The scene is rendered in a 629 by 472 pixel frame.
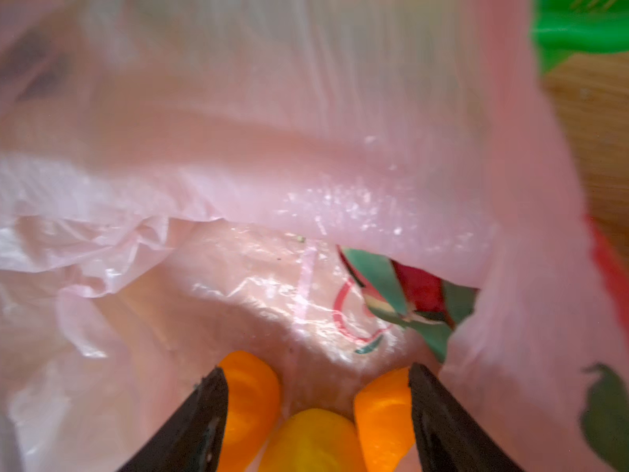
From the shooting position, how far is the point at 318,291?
211mm

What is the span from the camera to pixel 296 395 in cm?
20.9

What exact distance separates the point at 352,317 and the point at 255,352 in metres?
0.085

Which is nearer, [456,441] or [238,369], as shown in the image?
[456,441]

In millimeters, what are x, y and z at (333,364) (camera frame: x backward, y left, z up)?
(-204, -15, -92)

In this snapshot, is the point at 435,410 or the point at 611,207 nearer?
the point at 435,410

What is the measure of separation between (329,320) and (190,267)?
131mm

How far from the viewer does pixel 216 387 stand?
0.277ft

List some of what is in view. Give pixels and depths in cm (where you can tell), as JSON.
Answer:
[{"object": "orange", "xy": [253, 392], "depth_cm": 17.0}, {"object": "yellow fruit", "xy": [315, 437], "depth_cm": 15.8}, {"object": "dragon fruit", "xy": [412, 294]}]

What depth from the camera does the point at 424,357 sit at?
190 millimetres

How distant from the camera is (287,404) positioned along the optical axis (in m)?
0.209

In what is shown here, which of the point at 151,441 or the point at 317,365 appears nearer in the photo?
the point at 151,441

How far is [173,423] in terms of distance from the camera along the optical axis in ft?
0.228

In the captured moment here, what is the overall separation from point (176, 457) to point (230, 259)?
0.571ft

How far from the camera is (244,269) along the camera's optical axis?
8.92 inches

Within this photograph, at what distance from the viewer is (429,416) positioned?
0.261 feet

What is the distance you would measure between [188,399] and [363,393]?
0.388 ft

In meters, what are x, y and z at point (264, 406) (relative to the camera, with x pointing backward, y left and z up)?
(-0.172, 0.031, -0.102)
